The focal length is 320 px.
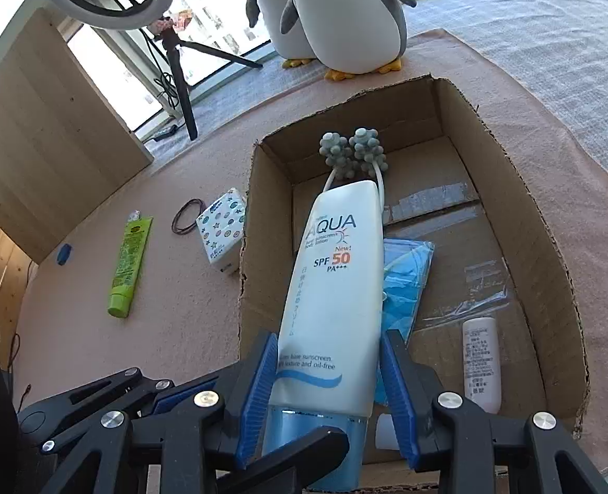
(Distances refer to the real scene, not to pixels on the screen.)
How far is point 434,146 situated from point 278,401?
23.8cm

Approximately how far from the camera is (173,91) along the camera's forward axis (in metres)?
0.525

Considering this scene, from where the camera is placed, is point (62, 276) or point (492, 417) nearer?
point (492, 417)

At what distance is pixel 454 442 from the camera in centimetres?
5.8

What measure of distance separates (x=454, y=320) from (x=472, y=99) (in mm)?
231

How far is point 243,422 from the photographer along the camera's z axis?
0.073 meters

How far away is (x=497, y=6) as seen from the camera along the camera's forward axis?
355 mm

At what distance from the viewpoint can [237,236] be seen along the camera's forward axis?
0.912ft

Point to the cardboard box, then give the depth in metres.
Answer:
[554,268], 0.120 metres

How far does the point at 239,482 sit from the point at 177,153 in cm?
52.7

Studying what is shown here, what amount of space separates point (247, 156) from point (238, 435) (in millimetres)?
361

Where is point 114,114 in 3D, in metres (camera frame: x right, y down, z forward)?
(-0.345, -0.238, 0.474)

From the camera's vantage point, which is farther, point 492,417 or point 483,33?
point 483,33

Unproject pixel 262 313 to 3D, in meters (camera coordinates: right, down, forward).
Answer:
(-0.027, 0.043, 0.204)

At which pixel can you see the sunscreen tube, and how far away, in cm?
(337,285), 12.6 cm

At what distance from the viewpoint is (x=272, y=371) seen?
0.345 ft

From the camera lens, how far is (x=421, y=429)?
0.067 metres

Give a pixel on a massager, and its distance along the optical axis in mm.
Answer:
(366, 146), 237 mm

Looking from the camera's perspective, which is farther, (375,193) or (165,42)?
(165,42)

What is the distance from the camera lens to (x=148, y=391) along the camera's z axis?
11.7 cm
